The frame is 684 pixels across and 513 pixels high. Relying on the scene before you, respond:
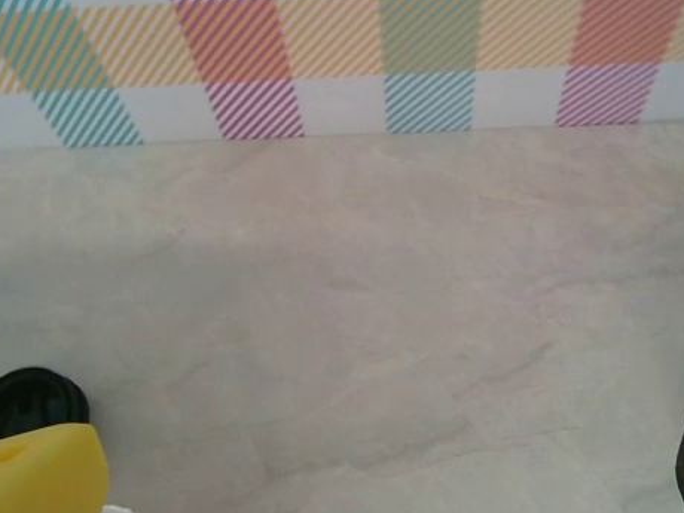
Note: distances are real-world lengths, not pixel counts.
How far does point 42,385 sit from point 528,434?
0.369 m

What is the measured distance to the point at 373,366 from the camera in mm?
476

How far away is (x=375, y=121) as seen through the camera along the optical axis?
60.1cm

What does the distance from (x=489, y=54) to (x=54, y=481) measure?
52.2 centimetres

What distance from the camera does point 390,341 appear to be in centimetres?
48.6

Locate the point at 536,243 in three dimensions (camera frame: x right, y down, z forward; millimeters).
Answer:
(177, -12, 520)

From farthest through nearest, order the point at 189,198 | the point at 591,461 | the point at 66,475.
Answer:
the point at 189,198 > the point at 591,461 > the point at 66,475

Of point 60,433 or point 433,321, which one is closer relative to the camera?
point 60,433

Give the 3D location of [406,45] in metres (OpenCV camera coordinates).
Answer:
(0.059, -0.193, 0.522)

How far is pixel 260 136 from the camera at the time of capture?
2.051 ft

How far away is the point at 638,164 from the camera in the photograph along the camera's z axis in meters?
0.556

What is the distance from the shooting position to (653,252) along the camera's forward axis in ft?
1.646

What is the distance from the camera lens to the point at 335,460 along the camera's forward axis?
1.443 feet

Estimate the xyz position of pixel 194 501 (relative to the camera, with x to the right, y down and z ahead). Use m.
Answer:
(-0.106, 0.177, 0.437)

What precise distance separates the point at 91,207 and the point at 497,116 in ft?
1.383

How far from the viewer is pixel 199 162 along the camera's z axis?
2.033ft

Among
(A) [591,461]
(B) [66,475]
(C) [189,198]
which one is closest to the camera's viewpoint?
(B) [66,475]

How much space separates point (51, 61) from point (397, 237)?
0.362 meters

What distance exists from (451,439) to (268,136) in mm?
362

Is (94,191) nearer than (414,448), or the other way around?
(414,448)

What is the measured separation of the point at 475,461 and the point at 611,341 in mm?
151

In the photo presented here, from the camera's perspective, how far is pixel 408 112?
1.927 ft
